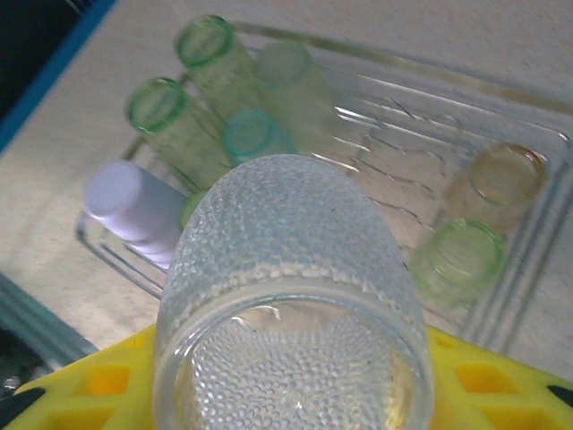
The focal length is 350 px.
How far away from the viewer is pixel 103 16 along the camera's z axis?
0.698 m

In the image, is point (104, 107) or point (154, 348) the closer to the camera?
point (154, 348)

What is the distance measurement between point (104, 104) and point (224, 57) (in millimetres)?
365

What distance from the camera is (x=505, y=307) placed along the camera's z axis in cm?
34.0

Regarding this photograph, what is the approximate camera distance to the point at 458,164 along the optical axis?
1.315 feet

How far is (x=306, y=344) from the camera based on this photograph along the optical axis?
6.9cm

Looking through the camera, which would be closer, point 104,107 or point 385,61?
point 385,61

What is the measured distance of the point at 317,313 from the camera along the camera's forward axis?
6.8cm

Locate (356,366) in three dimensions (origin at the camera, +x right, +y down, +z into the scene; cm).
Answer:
(1.4, 3.0, 7.1)

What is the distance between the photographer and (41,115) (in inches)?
24.78

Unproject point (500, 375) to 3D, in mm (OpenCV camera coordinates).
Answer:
(39, 29, 64)

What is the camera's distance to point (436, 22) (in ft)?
1.571

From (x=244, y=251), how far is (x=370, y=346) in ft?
0.100

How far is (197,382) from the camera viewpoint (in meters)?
0.070

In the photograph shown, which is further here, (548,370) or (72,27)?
(72,27)

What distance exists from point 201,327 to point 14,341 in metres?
0.553

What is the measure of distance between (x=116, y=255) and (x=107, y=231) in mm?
44
